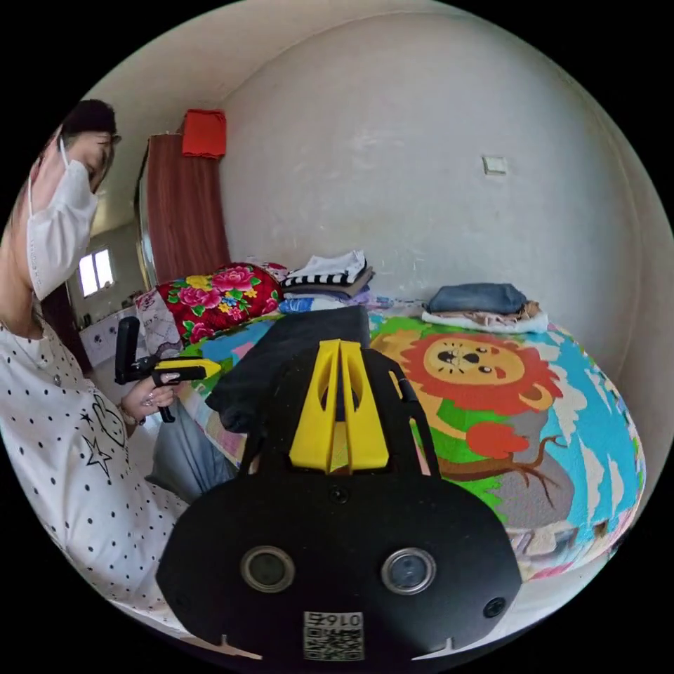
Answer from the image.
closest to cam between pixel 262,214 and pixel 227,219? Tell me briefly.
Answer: Between pixel 262,214 and pixel 227,219, the one that comes first in depth is pixel 262,214.
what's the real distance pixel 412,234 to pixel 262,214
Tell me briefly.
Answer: Taking depth into account, pixel 412,234 and pixel 262,214 are 1060 mm apart.
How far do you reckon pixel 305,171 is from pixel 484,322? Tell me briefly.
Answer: The actual distance between pixel 305,171 and pixel 484,322 is close to 1235 mm.
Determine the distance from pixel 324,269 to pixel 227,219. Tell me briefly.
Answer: The estimated distance from pixel 227,219 to pixel 324,269 is 1295 mm.
